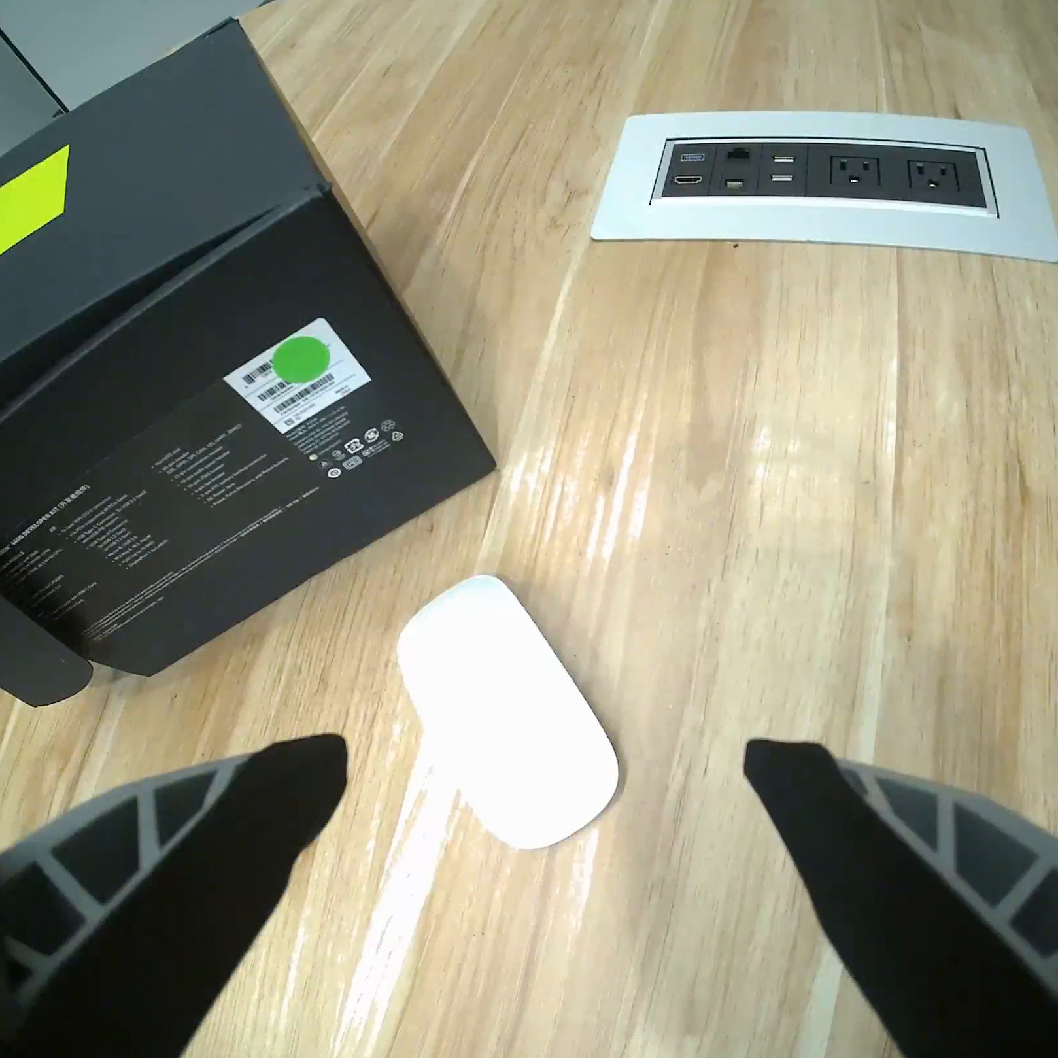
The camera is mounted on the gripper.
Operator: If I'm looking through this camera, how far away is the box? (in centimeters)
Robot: 18.1
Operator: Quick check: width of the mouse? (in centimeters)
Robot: 6.7
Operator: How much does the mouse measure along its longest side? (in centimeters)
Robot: 11.3
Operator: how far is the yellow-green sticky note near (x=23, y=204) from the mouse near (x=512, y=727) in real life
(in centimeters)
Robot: 28.1
